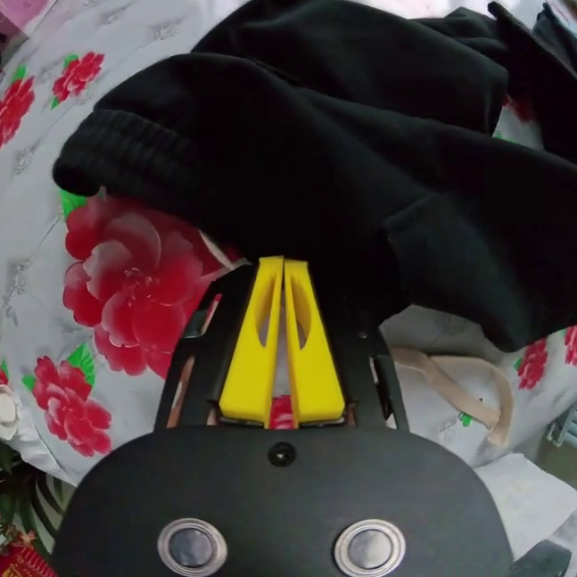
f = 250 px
Q1. Estimate the true distance between the spot at x=480, y=438 and the spot at x=152, y=399. (in cm) Leave out the unit.
A1. 35.5

Q2. How far off is the spot at x=220, y=256 from whoever took this picture? (in cm) Leave out the unit.
A2. 17.4

Q3. In this image, is the spot at x=152, y=399 over 30 cm away from the camera? Write 1 for yes and 0 for no.
A3. 0

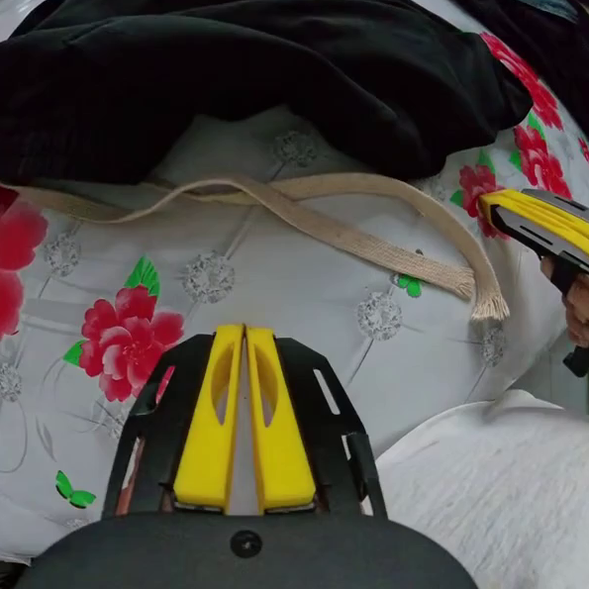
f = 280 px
Q4. Estimate the true distance between the spot at x=230, y=185 and the spot at x=27, y=314. (in cm) Leave out the unit.
A4. 16.7

Q5. How far off is the spot at x=230, y=185 from whoever took this picture? (in cm) Leave out the unit.
A5. 16.4

Q6. In this image, is the spot at x=95, y=189 over 12 cm away from the camera? Write 1 for yes and 0 for no.
A6. 1

